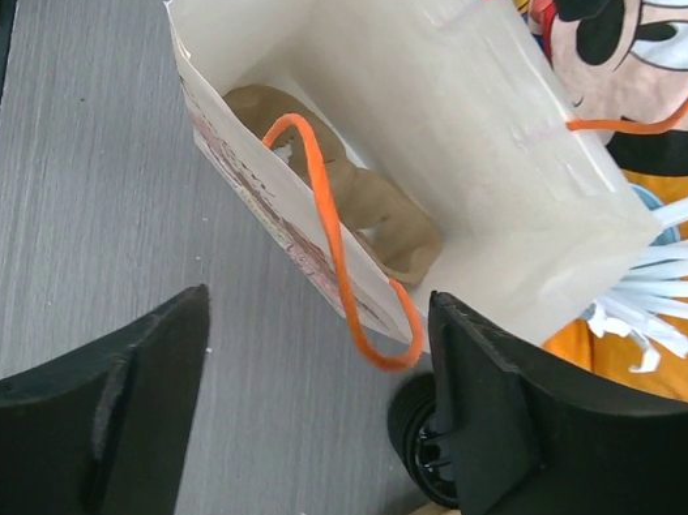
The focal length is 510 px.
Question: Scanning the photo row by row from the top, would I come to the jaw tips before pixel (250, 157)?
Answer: nope

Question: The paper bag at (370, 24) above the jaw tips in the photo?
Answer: yep

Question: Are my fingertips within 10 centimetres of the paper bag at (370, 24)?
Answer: nope

